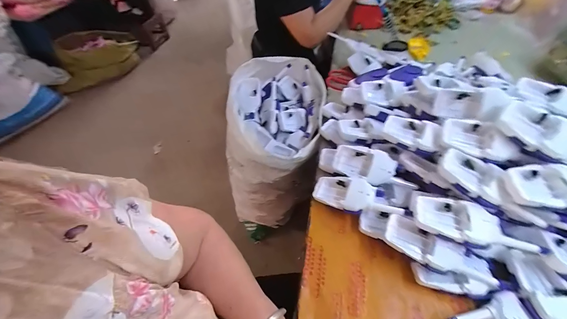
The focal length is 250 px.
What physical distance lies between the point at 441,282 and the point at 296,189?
533mm

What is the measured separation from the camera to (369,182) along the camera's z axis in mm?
453

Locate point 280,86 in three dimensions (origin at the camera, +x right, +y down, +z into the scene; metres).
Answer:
(-0.010, -0.227, 0.762)

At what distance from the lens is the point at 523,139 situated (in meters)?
0.365

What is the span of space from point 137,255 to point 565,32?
3.582ft

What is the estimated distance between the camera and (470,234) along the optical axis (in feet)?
1.109

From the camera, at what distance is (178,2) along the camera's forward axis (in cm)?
227.0

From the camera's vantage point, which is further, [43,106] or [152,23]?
[152,23]

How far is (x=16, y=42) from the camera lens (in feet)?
4.706

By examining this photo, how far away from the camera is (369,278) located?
1.291ft

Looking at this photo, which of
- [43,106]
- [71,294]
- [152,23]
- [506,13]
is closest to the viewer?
[71,294]

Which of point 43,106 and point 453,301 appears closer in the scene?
point 453,301

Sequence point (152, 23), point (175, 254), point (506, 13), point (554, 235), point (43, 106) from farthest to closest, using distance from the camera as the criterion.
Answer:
point (152, 23), point (43, 106), point (506, 13), point (554, 235), point (175, 254)

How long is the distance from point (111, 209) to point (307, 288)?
0.299m

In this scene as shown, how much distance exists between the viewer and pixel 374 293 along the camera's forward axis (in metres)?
0.379

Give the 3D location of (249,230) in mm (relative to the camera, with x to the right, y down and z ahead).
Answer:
(-156, 328, 1136)

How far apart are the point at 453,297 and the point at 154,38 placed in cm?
256.7

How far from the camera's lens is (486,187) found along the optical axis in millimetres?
360

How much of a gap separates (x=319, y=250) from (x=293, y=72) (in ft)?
1.711

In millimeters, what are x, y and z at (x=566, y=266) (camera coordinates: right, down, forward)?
(379, 143, 329)

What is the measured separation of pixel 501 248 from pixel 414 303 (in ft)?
0.527

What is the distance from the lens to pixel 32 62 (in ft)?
5.047
